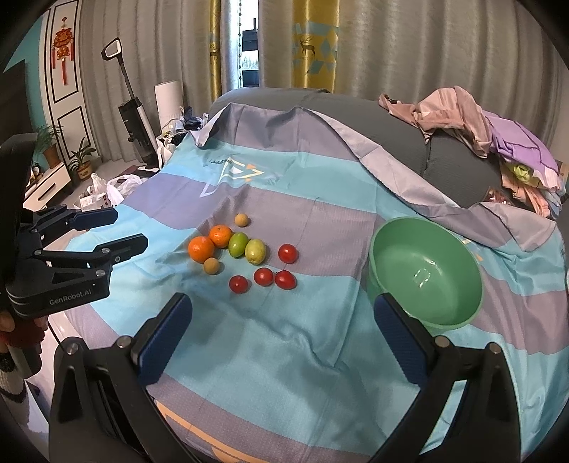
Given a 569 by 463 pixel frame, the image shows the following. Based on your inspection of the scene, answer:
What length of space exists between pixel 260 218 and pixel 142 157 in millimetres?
1350

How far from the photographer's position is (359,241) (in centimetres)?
35.9

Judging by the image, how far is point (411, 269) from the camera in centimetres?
34.0

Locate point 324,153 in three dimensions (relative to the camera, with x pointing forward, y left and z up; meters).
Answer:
(0.603, -0.114, 0.232)

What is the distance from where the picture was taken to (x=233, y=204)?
1.436ft

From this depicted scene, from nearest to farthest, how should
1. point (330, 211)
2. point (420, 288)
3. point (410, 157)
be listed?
point (420, 288), point (330, 211), point (410, 157)

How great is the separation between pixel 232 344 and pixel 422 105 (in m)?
0.74

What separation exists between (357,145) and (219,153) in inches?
17.08

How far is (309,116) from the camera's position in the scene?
1.879ft

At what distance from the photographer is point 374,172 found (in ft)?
1.74

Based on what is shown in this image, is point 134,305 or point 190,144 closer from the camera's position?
point 134,305

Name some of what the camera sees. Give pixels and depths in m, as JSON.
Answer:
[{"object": "empty green bowl", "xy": [425, 271], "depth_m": 0.333}, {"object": "vacuum", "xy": [133, 114], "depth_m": 0.992}]

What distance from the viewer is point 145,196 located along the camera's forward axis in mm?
497

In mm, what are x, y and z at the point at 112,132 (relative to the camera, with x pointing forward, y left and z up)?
(1460, 1698, 981)

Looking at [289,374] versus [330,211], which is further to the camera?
[330,211]

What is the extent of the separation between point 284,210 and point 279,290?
6.98 inches

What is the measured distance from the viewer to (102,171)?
156.3 cm

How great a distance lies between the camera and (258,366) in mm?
227
